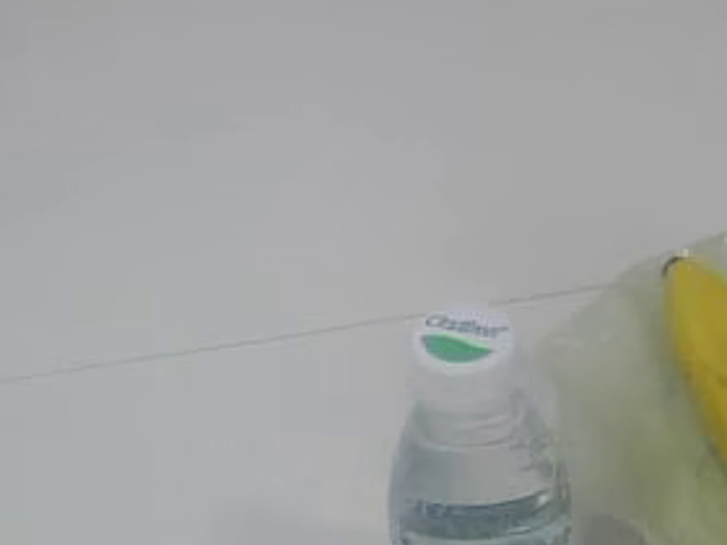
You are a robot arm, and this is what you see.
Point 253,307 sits 25.6 in from the camera.
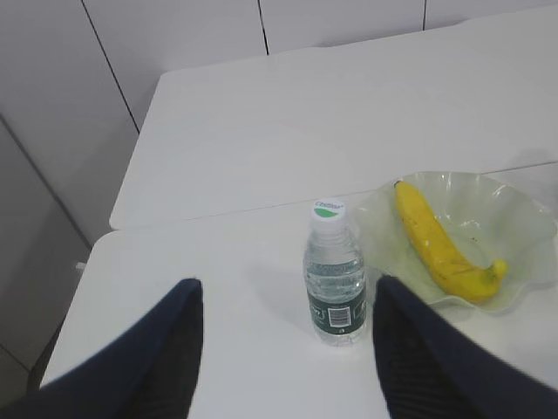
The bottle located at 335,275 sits 15.1 in from the camera.
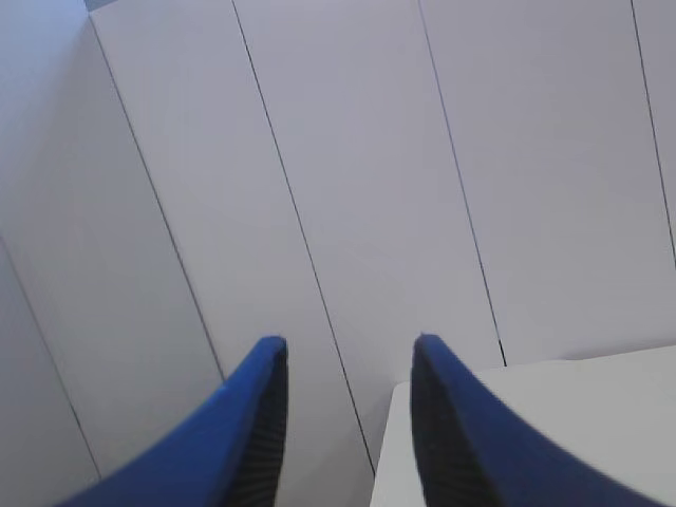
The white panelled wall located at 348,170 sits 46.0 in from the camera.
